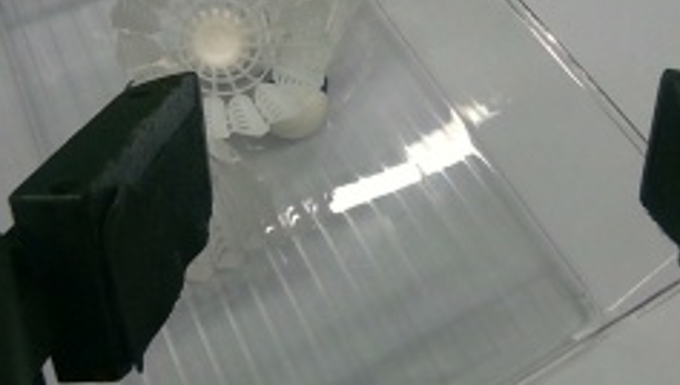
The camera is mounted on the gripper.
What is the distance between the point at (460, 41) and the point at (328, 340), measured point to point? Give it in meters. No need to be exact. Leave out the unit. 0.14
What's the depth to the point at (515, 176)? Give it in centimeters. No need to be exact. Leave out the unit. 24
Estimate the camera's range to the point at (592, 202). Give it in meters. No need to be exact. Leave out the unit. 0.24
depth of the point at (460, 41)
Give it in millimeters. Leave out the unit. 271
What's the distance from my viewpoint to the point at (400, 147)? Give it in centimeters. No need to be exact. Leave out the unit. 25
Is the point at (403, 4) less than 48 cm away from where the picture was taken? yes
